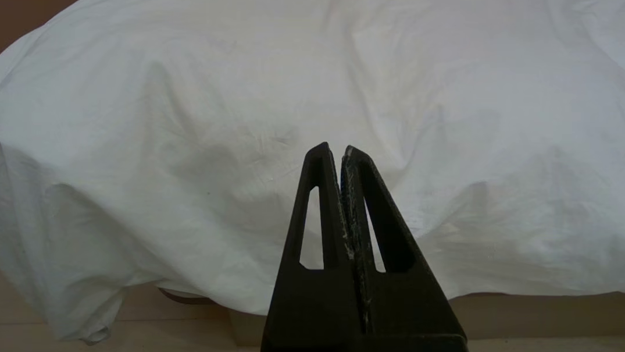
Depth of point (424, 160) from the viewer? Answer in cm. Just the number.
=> 36.6
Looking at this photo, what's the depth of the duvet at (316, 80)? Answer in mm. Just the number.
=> 380
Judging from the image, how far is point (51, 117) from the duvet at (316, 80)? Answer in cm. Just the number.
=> 25.0
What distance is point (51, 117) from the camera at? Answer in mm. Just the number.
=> 342
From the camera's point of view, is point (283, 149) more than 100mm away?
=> Yes
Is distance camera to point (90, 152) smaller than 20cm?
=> No
